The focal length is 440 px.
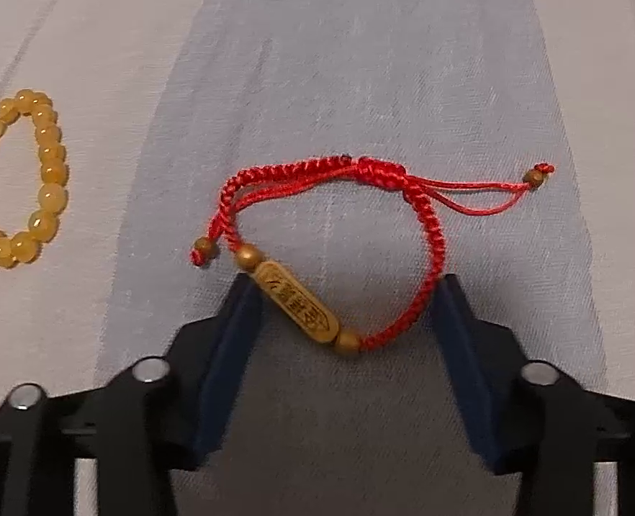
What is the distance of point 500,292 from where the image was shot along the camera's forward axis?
12.0 centimetres

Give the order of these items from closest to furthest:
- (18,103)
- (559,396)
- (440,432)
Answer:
(559,396), (440,432), (18,103)

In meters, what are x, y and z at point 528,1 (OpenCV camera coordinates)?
(0.093, -0.110, 0.155)

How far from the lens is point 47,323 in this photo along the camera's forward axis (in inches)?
4.82

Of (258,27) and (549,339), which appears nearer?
(549,339)

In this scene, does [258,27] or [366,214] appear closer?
[366,214]

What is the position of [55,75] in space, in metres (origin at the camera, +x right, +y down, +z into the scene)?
(-0.113, -0.071, 0.152)

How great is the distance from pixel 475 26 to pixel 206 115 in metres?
0.11

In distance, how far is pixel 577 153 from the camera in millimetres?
132

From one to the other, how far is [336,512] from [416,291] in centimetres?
6.6

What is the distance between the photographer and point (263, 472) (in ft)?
0.36

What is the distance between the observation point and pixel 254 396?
0.12 meters

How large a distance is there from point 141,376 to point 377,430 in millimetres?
64

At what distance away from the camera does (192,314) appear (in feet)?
0.40

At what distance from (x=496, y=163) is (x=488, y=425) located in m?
0.09

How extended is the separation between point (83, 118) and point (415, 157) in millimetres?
121

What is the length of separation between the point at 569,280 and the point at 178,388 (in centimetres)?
11.1

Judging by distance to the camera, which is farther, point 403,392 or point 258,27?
point 258,27

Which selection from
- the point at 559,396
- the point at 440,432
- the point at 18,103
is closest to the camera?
the point at 559,396

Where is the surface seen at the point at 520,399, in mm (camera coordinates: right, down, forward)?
(33, 25, 68)

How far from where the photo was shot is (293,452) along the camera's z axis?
0.11m

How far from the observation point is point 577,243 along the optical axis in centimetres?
12.3

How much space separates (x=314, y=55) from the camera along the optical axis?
0.15 meters
